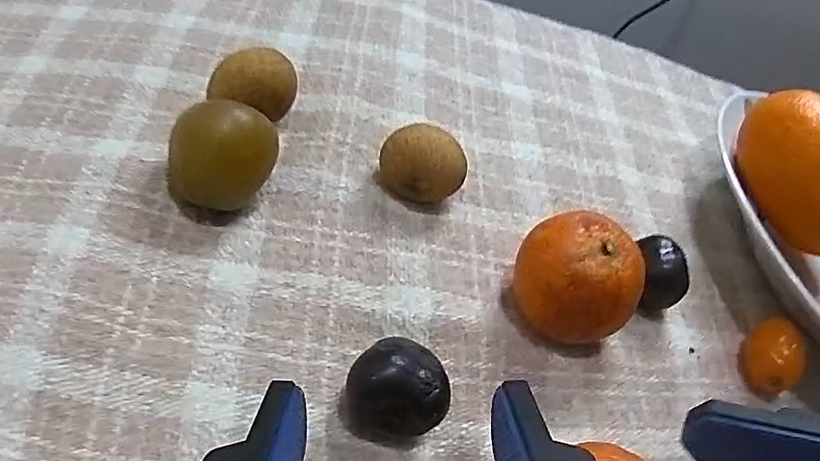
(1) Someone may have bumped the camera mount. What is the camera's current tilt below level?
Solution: 47 deg
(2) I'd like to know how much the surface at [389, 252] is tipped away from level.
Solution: 0 deg
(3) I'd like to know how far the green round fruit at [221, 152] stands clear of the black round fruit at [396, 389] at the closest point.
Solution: 5.5 centimeters
